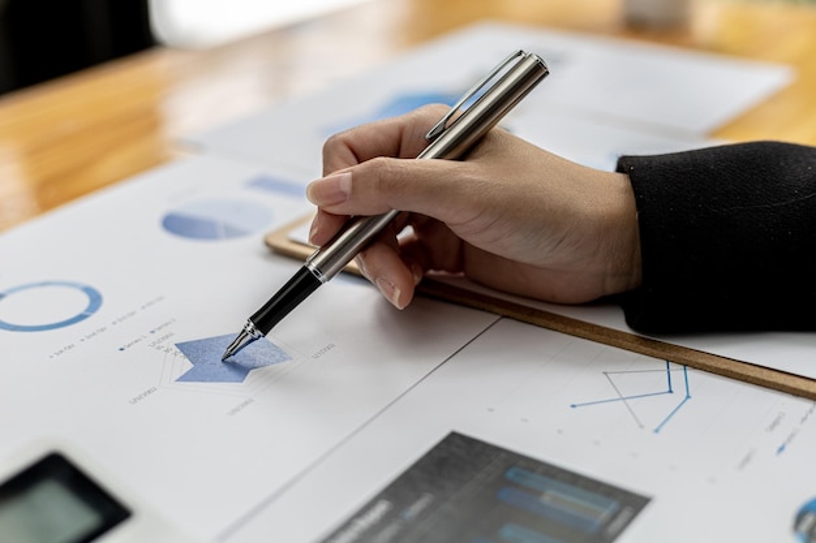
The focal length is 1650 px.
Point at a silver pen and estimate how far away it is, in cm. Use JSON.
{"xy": [438, 147], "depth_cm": 51.0}
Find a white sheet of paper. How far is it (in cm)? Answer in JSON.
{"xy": [571, 95], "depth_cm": 71.9}
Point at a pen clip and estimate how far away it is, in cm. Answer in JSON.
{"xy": [469, 97], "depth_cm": 51.8}
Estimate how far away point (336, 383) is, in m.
0.474
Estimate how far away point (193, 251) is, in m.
0.555
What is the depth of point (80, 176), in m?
0.630
